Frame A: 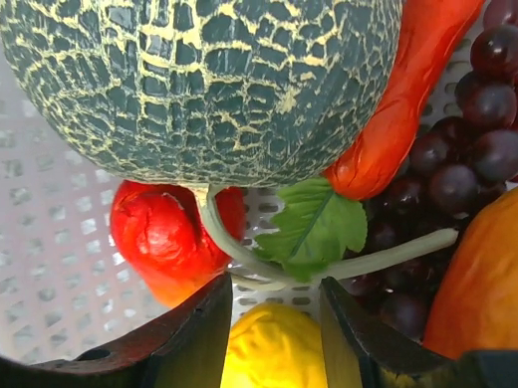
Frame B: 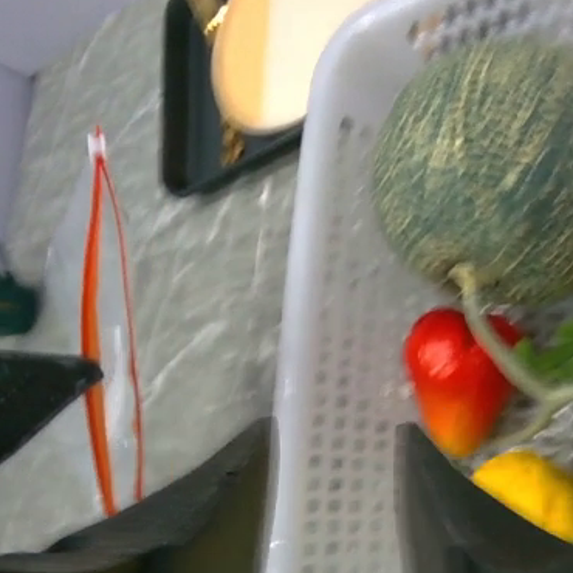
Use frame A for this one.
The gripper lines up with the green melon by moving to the left.
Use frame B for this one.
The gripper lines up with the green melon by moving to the right.
